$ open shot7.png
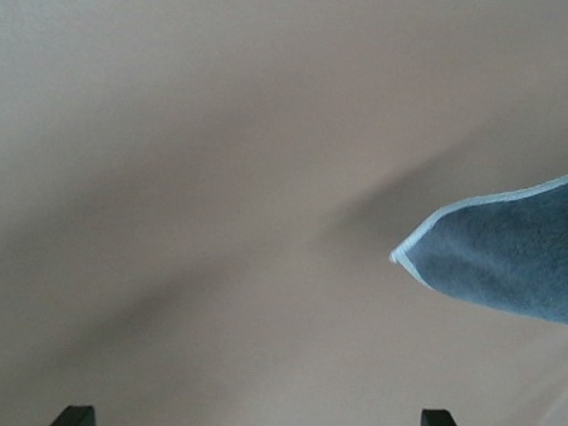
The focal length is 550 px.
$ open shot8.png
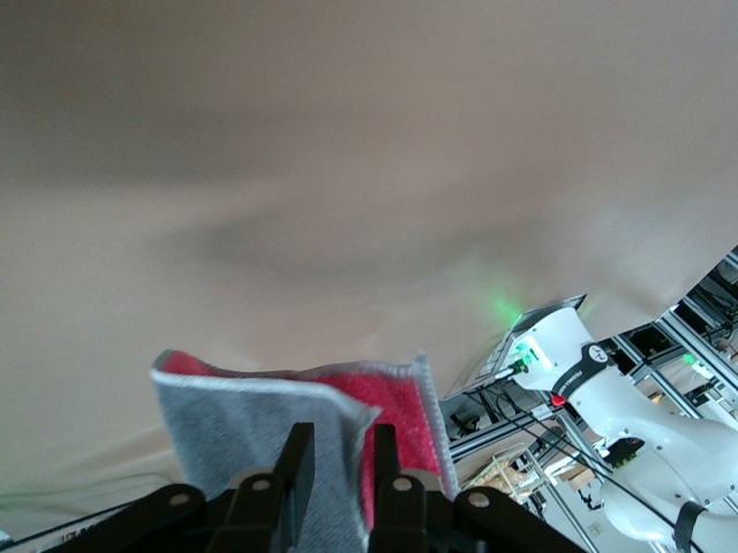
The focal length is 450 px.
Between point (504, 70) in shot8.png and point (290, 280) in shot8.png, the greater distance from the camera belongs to point (290, 280) in shot8.png.
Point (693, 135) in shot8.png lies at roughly 0.66 metres from the camera.
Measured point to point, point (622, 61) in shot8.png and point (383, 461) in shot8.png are 0.52 metres apart.
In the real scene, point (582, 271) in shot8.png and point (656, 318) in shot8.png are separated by 0.78 metres, point to point.
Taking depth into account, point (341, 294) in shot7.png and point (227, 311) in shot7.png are 0.11 metres apart.
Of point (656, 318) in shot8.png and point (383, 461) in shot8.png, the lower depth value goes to point (383, 461) in shot8.png.
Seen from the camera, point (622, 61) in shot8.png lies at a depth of 0.47 metres.
